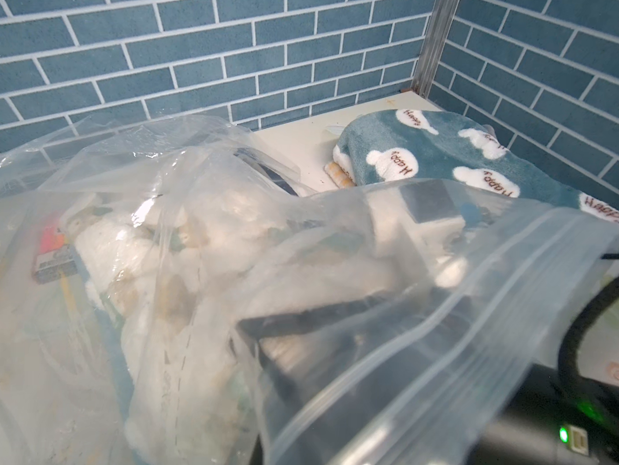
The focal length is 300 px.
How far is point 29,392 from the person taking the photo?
283 millimetres

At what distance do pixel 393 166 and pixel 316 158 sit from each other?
0.585ft

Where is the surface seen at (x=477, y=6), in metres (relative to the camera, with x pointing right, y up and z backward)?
(0.317, 0.403, -0.607)

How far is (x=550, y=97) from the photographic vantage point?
1.814ft

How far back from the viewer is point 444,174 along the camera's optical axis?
0.401m

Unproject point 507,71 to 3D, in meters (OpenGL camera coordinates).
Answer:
(0.368, 0.281, -0.598)

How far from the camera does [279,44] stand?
0.547m

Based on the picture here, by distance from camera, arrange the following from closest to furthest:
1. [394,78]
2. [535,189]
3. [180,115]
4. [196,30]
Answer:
[535,189] → [196,30] → [180,115] → [394,78]

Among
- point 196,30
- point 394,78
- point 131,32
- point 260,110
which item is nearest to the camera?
point 131,32

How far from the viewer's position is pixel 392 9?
613 mm

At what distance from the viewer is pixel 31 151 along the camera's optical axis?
1.408 feet

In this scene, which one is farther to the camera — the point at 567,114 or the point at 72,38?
the point at 567,114

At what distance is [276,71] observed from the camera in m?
0.574

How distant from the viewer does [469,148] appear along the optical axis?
1.444 ft

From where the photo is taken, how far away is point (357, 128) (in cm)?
45.6

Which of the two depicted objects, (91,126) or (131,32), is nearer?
(131,32)

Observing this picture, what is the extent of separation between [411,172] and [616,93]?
347 millimetres

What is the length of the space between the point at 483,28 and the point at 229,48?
0.488 metres

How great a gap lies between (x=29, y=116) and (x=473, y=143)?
660mm

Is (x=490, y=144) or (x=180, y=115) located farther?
(x=180, y=115)

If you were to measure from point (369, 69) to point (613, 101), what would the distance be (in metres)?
0.399

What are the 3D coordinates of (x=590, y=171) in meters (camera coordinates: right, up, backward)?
(0.462, 0.094, -0.537)

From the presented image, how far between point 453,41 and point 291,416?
0.788 meters
